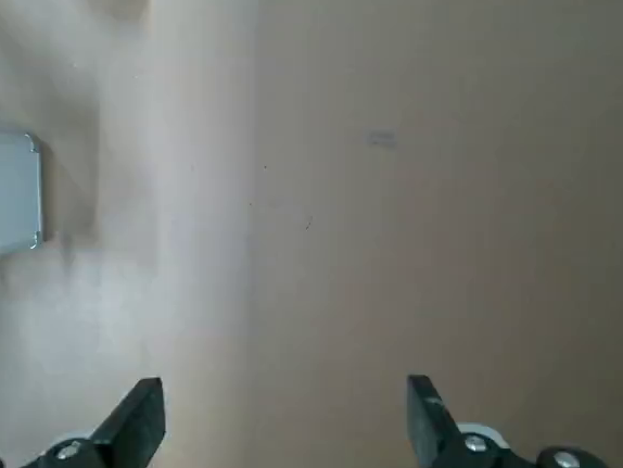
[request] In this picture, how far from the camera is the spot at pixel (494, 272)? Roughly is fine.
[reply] 572 mm
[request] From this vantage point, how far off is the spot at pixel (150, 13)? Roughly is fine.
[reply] 556 mm
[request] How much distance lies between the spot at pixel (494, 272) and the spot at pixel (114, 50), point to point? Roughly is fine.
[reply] 600 mm
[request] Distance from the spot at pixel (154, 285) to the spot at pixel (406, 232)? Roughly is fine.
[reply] 371 mm
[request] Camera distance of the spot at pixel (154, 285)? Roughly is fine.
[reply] 618 mm
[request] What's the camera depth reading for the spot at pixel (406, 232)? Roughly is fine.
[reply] 573 mm
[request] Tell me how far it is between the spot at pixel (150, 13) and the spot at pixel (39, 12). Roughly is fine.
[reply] 157 mm
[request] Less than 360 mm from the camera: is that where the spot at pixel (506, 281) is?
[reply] nope
